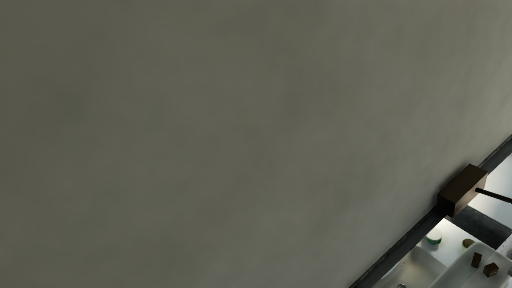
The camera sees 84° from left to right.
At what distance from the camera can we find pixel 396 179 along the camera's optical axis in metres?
0.589

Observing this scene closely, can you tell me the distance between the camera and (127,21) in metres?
0.230

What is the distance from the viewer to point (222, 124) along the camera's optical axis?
31.7 cm

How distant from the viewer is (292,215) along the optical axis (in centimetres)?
45.8

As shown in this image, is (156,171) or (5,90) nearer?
(5,90)

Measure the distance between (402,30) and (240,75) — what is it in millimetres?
261

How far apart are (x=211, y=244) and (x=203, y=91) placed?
218 mm

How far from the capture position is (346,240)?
0.592 meters

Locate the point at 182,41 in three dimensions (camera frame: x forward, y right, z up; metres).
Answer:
(0.258, -0.067, 0.094)

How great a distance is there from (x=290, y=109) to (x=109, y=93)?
205 mm

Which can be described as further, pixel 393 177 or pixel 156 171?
pixel 393 177

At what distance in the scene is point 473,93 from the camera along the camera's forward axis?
0.599m

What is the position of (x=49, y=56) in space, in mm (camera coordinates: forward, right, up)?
(214, -156, 66)

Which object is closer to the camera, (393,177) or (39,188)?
(39,188)

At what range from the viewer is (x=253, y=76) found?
12.25 inches

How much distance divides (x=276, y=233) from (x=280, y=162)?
13.6 cm

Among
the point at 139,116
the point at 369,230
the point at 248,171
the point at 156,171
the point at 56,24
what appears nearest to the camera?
the point at 56,24

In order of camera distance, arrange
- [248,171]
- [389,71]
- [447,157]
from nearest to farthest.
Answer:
[248,171], [389,71], [447,157]

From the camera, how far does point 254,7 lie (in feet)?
0.913

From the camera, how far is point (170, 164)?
306 millimetres

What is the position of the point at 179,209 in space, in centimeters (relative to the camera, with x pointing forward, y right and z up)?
(33.8, -9.1, -7.8)

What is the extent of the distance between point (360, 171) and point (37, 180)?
18.02 inches

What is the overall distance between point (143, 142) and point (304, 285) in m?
0.472
